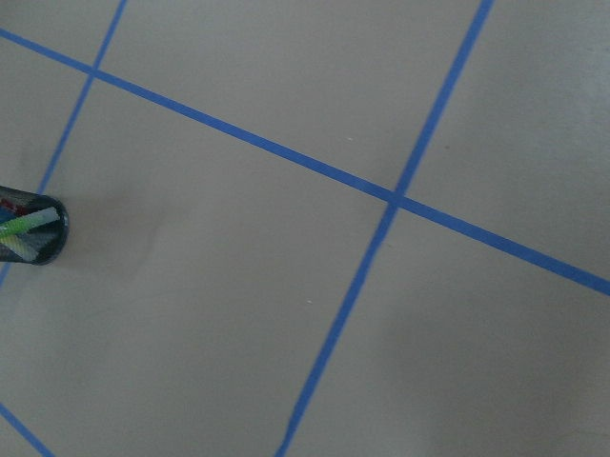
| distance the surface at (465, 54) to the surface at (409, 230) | 15.9 cm. |
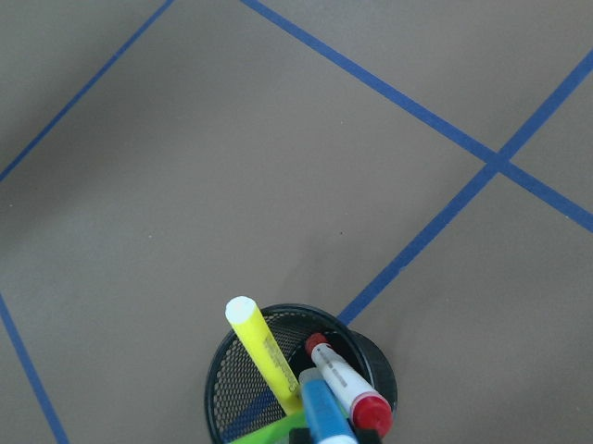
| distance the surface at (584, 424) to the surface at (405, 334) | 11.0 cm. |
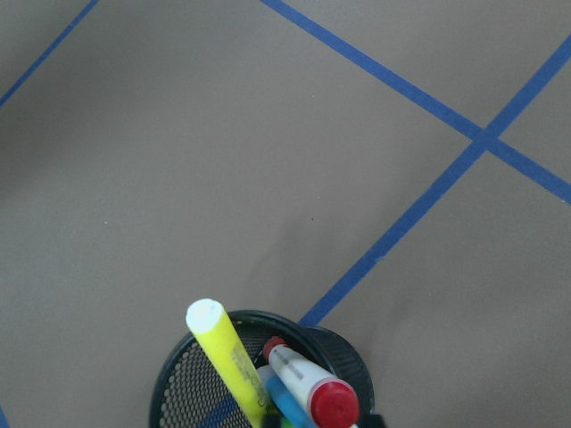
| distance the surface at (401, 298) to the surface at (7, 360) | 32.3 cm. |
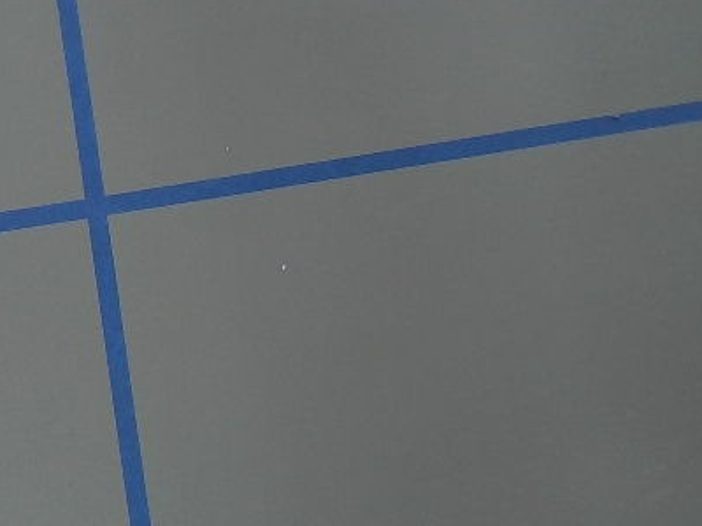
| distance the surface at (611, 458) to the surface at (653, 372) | 4.8 cm. |
